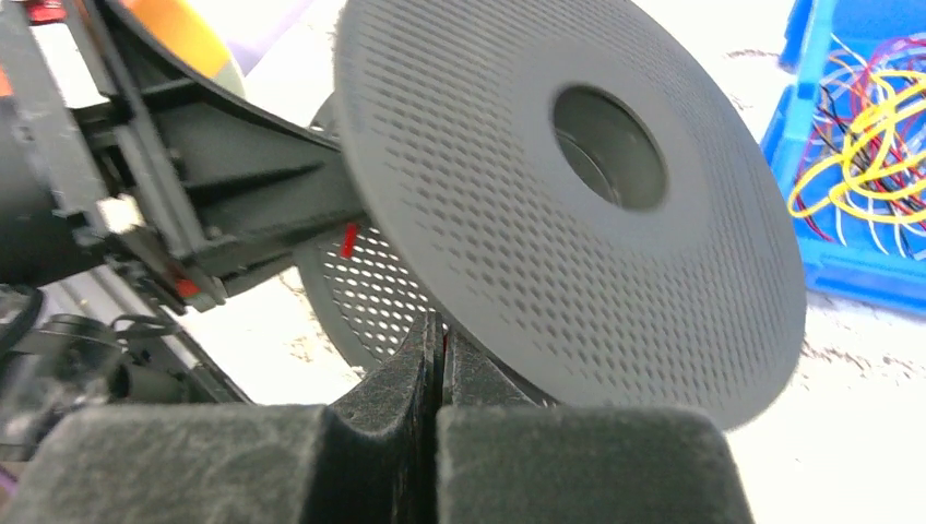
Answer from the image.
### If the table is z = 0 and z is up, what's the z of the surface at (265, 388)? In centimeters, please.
approx. 0.0 centimetres

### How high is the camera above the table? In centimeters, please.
approx. 33.4 centimetres

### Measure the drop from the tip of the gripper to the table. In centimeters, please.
approx. 19.7 centimetres

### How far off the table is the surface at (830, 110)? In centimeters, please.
approx. 1.6 centimetres

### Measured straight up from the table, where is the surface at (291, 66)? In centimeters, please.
approx. 0.0 centimetres

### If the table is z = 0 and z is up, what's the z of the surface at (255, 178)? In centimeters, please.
approx. 22.6 centimetres

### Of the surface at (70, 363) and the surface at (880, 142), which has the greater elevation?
the surface at (70, 363)

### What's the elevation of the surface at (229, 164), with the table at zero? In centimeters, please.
approx. 22.9 centimetres

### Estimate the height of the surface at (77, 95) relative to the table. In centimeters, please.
approx. 26.7 centimetres

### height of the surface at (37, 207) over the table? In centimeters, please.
approx. 25.9 centimetres

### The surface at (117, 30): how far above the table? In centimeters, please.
approx. 26.2 centimetres

